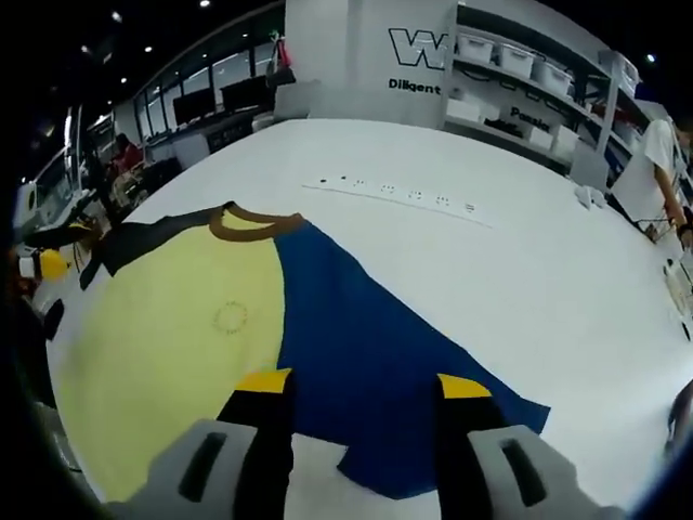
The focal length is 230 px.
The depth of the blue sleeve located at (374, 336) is 16.6 centimetres.
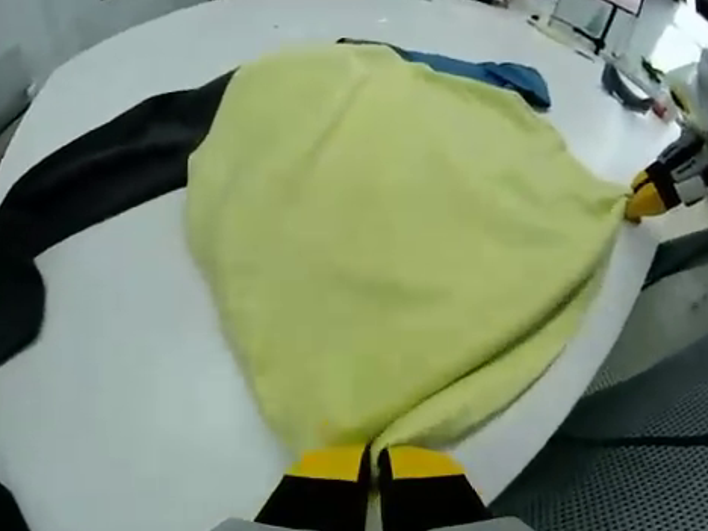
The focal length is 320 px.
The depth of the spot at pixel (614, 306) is 17.7 centimetres.
